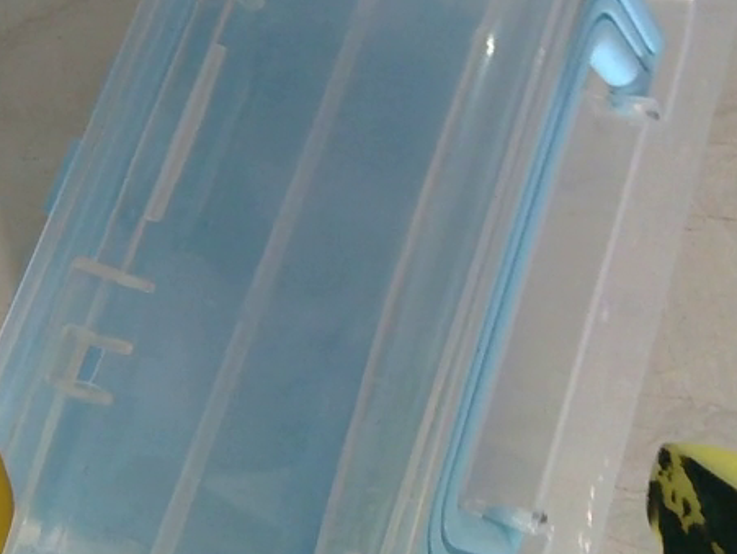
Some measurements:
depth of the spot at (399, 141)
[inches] around 11.9 inches
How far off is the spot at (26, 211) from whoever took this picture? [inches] around 12.3 inches
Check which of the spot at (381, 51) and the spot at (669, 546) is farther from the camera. the spot at (381, 51)
